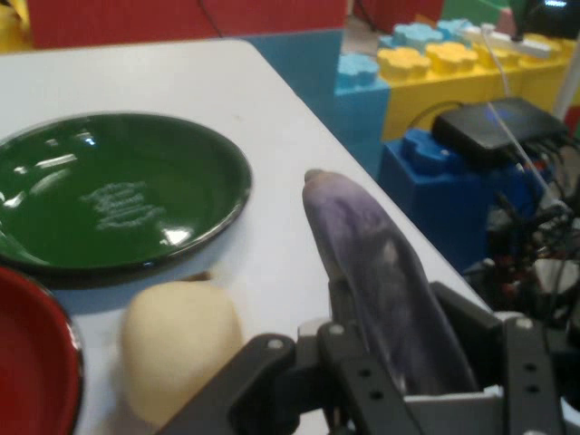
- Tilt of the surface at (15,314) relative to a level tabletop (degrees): 63
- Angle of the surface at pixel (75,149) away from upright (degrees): 59
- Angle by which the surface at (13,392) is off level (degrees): 16
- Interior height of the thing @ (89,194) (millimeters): 30
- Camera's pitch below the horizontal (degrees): 37
